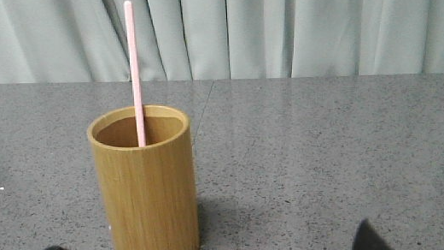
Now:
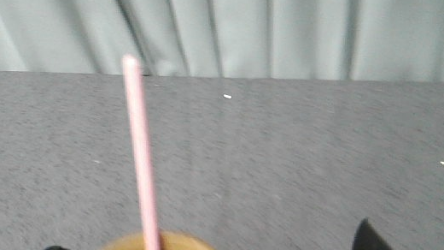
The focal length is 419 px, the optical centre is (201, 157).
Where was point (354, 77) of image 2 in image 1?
[293, 75]
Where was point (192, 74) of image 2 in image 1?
[169, 78]
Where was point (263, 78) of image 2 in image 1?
[224, 79]
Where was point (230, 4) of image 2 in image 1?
[196, 20]
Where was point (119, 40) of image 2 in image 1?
[111, 52]
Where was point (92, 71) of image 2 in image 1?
[88, 80]
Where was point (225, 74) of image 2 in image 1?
[195, 78]
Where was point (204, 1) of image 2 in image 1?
[176, 19]
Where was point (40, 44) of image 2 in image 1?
[47, 59]
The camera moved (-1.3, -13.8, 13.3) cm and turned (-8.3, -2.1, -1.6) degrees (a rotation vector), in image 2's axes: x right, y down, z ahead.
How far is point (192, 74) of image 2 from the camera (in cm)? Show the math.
In image 1: (169, 78)
Lens distortion: small
Corrected for the turn = (169, 78) rotated by (8.3, 2.1, 1.6) degrees = (187, 12)
Disparity in y = 12 - 74 = -62 px
Pixels from centre = 12 - 157 = -145 px
Depth = (focal length × move down - pixels from centre × move ahead) / disparity = (419 × (-13.8) - (-145) × 13.3) / (-62) = (-5782.2 - (-1928.5)) / (-62) = -3853.7 / (-62) = 62.2 cm
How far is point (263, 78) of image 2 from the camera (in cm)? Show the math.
In image 1: (224, 79)
Lens distortion: small
Corrected for the turn = (224, 79) rotated by (8.3, 2.1, 1.6) degrees = (244, 15)
Disparity in y = 15 - 78 = -63 px
Pixels from centre = 15 - 157 = -142 px
Depth = (focal length × move down - pixels from centre × move ahead) / disparity = (419 × (-13.8) - (-142) × 13.3) / (-63) = (-5782.2 - (-1888.6)) / (-63) = -3893.6 / (-63) = 61.8 cm
